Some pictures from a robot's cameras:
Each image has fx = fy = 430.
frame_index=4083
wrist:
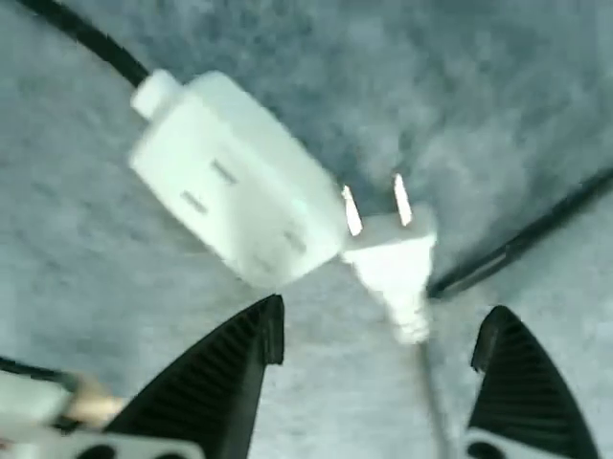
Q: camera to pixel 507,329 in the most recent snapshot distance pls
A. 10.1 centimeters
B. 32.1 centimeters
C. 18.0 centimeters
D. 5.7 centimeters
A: A
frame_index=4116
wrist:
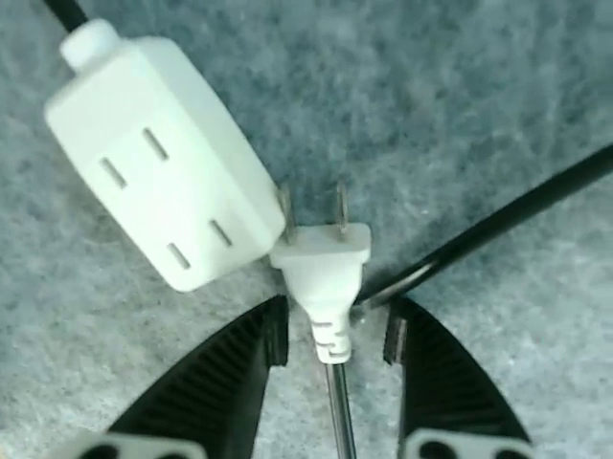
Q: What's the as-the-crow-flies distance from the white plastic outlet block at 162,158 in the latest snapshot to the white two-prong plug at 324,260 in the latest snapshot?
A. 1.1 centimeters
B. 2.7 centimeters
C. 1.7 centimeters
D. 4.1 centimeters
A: D
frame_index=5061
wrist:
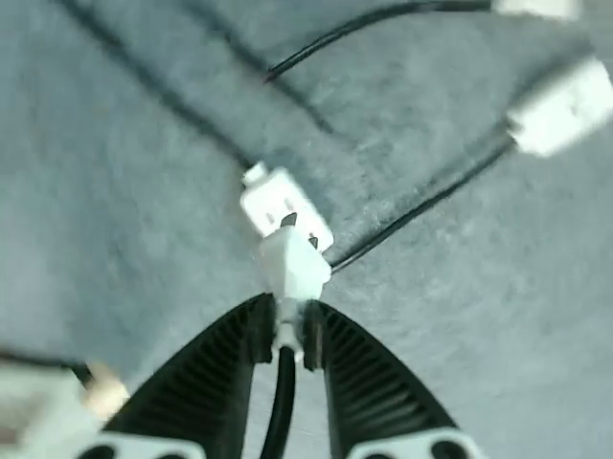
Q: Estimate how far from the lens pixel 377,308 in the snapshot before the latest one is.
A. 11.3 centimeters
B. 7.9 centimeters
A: A
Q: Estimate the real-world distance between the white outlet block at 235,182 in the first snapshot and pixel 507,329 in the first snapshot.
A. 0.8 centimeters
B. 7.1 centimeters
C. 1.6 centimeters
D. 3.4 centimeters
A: B
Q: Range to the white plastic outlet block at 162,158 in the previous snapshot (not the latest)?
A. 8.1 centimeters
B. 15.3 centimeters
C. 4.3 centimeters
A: A
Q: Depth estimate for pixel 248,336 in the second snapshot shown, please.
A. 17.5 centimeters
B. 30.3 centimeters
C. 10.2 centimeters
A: C
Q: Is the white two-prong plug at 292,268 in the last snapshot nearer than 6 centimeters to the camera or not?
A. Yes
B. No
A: B
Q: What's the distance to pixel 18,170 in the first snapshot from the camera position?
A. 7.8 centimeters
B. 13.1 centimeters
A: B
